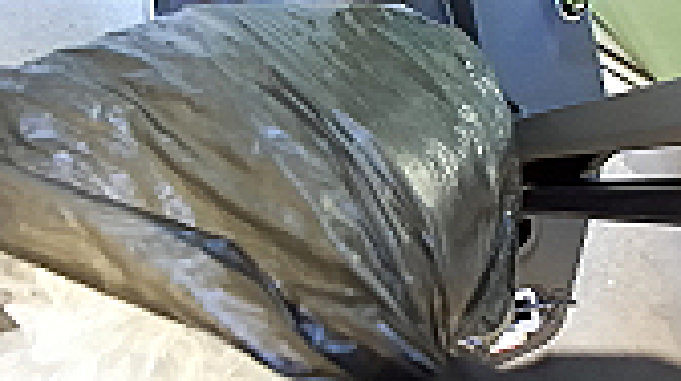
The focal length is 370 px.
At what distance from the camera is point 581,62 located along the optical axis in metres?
0.58

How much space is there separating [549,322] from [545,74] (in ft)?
1.20

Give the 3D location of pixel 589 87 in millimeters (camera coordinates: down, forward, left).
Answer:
(-164, 584, -396)

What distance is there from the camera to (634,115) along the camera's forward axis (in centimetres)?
19.3

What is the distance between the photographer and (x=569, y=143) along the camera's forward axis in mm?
221

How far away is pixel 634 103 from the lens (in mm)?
193

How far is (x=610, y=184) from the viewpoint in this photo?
225 millimetres

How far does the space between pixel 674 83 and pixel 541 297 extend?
40.8 cm

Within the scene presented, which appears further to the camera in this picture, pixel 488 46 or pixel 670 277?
pixel 670 277

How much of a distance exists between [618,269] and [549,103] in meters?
0.78

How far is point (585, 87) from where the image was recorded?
582 mm

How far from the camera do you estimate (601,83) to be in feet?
1.94

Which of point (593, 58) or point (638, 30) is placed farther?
point (638, 30)

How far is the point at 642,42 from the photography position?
100.7cm

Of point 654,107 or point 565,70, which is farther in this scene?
point 565,70

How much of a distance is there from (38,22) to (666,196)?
33.01 inches

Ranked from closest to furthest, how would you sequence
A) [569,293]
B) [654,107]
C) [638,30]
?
1. [654,107]
2. [569,293]
3. [638,30]

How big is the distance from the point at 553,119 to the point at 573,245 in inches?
15.43

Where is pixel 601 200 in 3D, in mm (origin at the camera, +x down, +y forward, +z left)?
(6, 217, -154)

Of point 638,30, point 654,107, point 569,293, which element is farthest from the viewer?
point 638,30

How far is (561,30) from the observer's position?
57.7 cm

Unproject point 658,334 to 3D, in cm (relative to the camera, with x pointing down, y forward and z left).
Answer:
(43.2, 110.0, -95.3)

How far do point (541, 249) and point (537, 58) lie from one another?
0.29 meters
